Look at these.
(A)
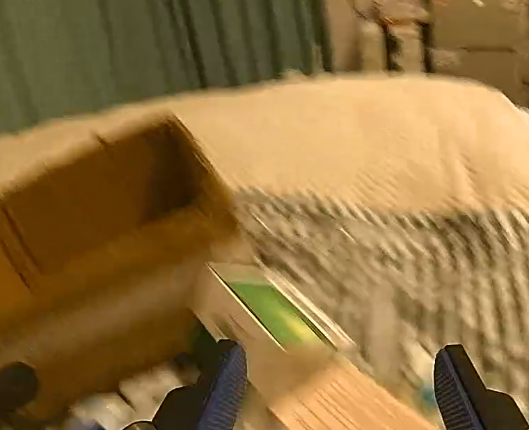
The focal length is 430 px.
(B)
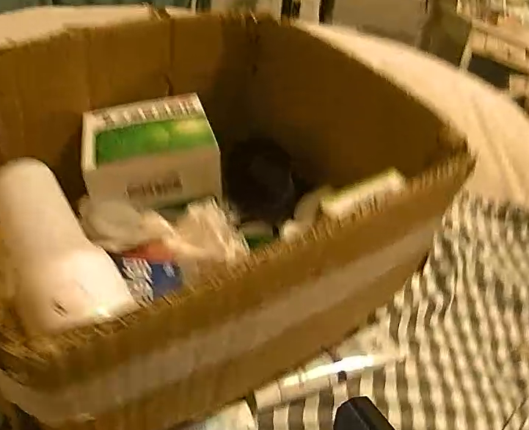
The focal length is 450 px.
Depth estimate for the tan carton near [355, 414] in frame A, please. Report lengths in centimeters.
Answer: Roughly 27.3 cm
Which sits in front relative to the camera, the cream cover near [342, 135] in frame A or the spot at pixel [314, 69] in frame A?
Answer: The cream cover near [342, 135] in frame A
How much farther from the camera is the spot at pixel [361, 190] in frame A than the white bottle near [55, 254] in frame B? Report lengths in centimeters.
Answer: 36.6 cm
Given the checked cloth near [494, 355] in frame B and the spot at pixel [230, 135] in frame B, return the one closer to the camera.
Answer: The checked cloth near [494, 355] in frame B
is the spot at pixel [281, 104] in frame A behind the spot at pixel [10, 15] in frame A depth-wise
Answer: No
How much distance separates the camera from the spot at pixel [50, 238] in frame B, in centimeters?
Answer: Roughly 15.7 cm
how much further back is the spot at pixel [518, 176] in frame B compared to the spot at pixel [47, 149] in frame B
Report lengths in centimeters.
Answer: Roughly 17.8 cm
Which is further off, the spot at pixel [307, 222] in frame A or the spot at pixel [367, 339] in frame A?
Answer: The spot at pixel [307, 222] in frame A
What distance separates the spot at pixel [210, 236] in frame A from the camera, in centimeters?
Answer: Roughly 32.8 cm
